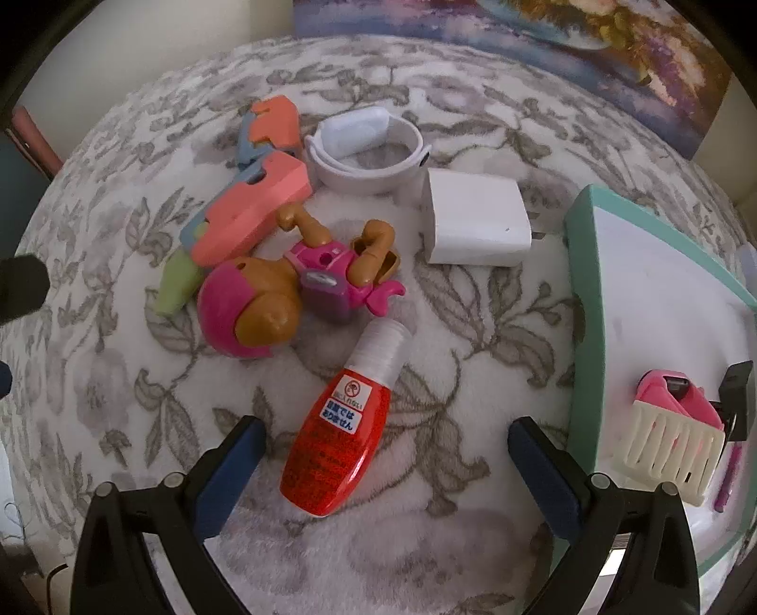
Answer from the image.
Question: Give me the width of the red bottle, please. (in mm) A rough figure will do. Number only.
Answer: 24

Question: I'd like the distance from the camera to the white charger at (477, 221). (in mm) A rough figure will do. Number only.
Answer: 102

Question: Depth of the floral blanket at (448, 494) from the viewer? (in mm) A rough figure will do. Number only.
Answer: 100

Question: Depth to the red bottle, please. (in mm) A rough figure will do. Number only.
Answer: 89

